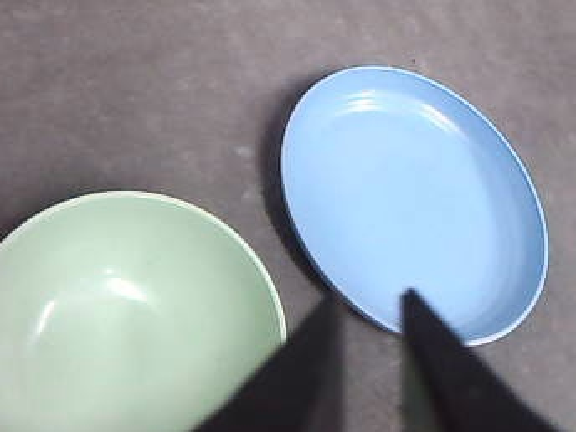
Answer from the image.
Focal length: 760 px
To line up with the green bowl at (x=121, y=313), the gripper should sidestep left.
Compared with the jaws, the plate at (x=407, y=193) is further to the right in the image.
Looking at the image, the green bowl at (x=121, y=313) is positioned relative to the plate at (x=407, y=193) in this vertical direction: down.
